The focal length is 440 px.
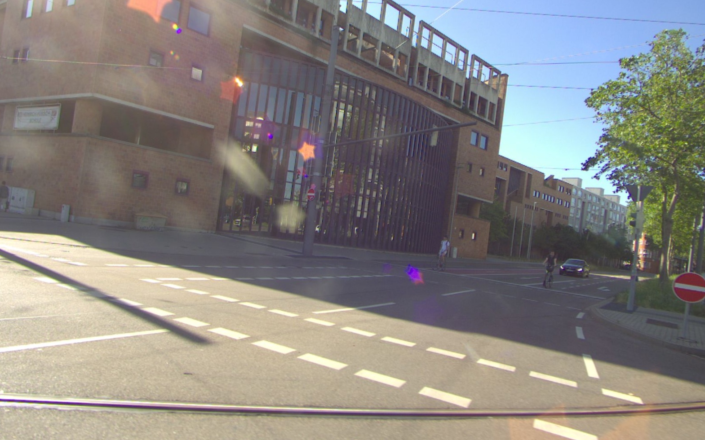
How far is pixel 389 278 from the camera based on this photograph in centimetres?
1634

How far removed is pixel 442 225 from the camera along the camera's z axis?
44418mm

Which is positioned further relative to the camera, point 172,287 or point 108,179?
point 108,179

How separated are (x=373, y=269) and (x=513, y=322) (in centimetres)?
1040

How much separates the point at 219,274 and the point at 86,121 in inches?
685

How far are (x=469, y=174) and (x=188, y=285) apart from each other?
131ft

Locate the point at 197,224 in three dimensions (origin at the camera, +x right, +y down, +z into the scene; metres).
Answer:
(-9.43, 0.29, 26.78)

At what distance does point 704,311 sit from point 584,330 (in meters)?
9.56

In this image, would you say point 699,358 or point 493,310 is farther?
point 493,310

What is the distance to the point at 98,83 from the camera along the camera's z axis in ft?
74.4

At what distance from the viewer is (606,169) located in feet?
108

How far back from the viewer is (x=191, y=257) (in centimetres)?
1591

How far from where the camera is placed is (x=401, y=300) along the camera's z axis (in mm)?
11147

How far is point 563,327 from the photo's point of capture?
9695 millimetres

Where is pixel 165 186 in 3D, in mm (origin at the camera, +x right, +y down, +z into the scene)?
(-10813, -1886, 25313)

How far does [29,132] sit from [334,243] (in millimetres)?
19997

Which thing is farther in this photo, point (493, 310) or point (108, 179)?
point (108, 179)

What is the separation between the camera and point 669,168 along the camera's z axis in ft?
82.4

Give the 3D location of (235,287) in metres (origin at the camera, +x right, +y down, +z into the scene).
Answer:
(-2.62, 1.45, 9.83)

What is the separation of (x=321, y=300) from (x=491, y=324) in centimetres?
359

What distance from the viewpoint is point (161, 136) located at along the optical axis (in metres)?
30.8

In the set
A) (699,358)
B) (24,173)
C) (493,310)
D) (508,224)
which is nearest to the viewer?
(699,358)

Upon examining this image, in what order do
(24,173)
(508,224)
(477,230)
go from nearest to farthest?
(24,173), (477,230), (508,224)
